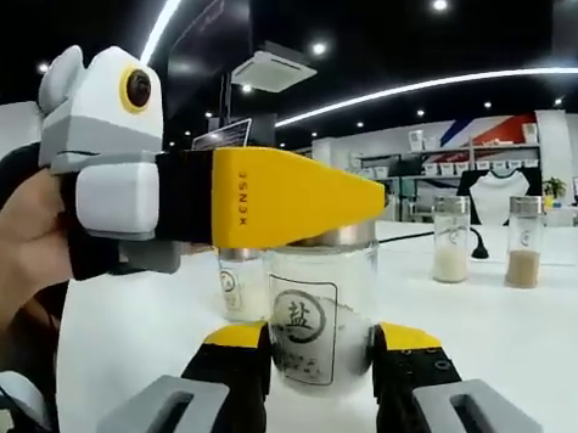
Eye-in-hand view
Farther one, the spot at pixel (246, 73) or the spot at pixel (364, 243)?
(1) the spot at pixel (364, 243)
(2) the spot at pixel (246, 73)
(2) the spot at pixel (246, 73)
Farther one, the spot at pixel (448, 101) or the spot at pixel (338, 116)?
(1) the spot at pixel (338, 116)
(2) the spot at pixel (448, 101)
(1) the spot at pixel (338, 116)
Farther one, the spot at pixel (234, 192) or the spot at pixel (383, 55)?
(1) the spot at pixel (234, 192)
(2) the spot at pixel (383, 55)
(2) the spot at pixel (383, 55)
